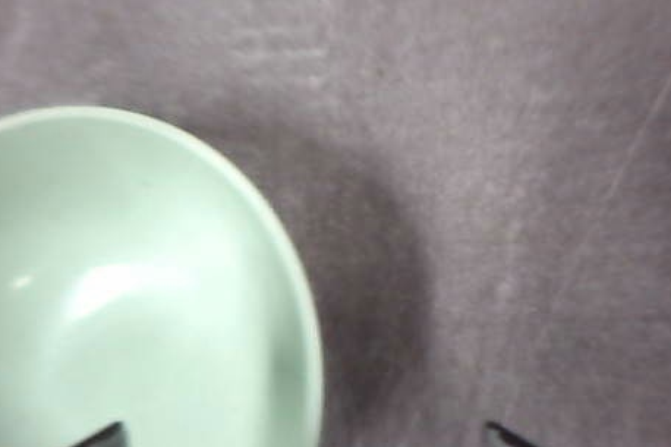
Is the green bowl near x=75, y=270 positioned less than 4 cm from the arm's fingertips?
Options: Yes | No

No

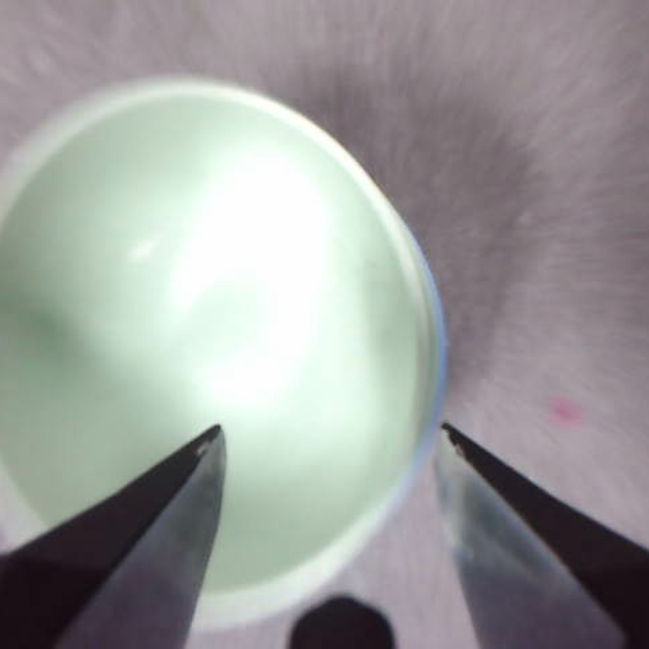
Is the green bowl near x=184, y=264 positioned less than 6 cm from the arm's fingertips?
Options: Yes | No

No

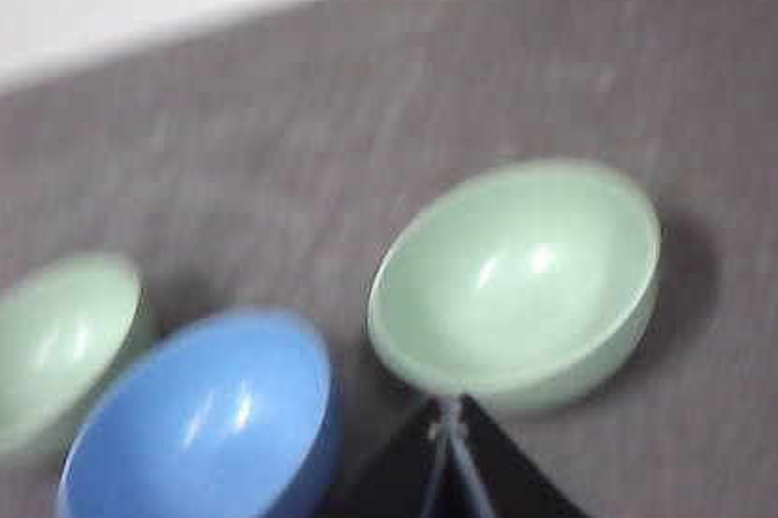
Is the blue bowl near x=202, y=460 positioned less than 50 cm from the arm's fingertips?
Options: Yes | No

Yes

